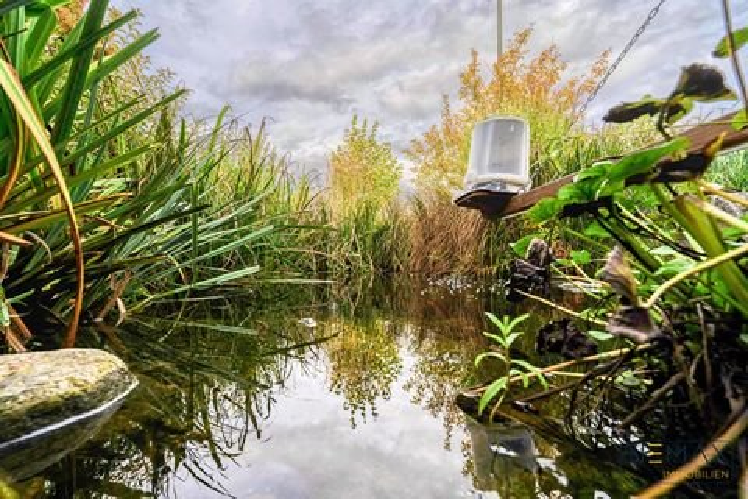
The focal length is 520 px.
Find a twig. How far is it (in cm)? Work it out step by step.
Position in the image: (577, 362)
Opposite edges: (474, 389), (653, 345)
Size in the image = √((653 − 474)² + (389 − 345)²) = 184 px
Physical size ≈ 22.1 cm
Depth = focal length × physical size / size in the image = 520 × 22.1 / 184 = 62.5 cm
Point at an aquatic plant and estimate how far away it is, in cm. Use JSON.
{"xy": [507, 360], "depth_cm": 64.6}
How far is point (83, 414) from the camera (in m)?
0.656
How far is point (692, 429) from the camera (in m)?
0.523
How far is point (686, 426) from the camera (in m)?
0.529
